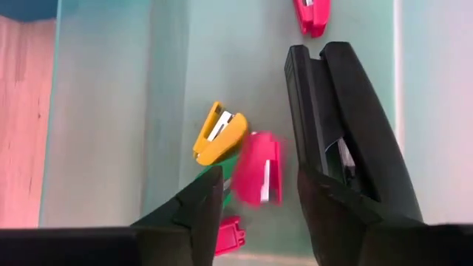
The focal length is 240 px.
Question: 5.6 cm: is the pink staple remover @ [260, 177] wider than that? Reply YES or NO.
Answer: NO

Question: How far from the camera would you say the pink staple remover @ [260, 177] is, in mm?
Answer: 129 mm

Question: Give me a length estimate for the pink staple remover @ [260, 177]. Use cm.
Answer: 4.0 cm

